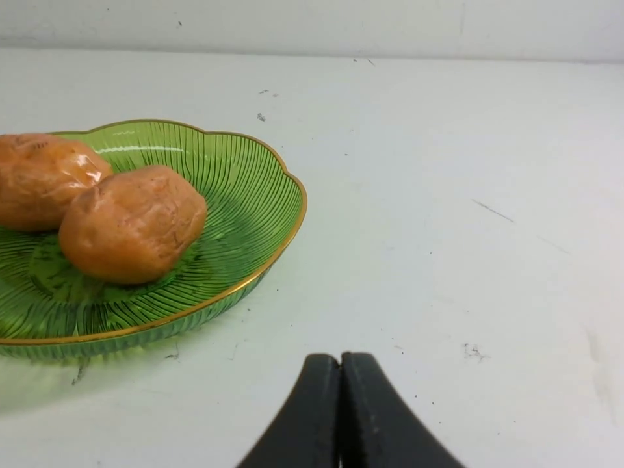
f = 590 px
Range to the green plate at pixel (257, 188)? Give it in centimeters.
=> Looks like 42.4 centimeters.
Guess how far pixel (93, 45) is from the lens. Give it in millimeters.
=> 766 millimeters.
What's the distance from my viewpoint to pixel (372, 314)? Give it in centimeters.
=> Estimated at 34.8 centimeters.
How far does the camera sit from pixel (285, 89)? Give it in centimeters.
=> It's about 65.7 centimeters away.
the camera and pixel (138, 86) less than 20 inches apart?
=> no
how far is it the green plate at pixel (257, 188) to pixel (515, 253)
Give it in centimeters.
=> About 18.6 centimeters, straight-line.
